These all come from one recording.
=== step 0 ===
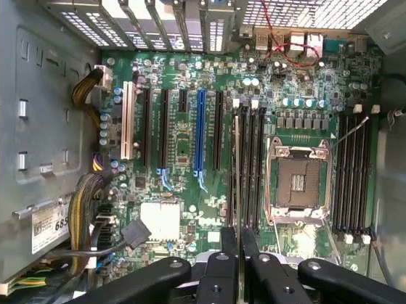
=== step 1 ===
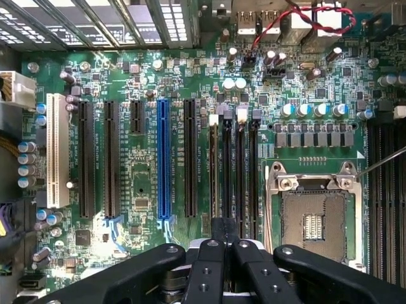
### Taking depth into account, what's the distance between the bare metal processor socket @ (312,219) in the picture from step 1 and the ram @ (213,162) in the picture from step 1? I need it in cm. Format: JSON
{"value_cm": 8.9}

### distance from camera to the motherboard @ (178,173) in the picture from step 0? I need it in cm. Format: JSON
{"value_cm": 33.0}

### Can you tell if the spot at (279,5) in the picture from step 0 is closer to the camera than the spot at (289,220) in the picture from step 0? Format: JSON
{"value": true}

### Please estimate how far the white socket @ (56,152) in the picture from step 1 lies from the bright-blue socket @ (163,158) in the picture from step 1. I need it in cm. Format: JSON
{"value_cm": 7.9}

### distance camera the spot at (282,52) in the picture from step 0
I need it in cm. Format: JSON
{"value_cm": 31.2}

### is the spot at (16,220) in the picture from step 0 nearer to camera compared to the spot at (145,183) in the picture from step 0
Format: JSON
{"value": true}

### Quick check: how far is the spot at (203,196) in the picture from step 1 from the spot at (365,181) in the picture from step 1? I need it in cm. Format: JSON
{"value_cm": 12.7}

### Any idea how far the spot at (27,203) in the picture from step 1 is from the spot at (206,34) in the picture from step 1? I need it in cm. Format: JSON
{"value_cm": 18.9}

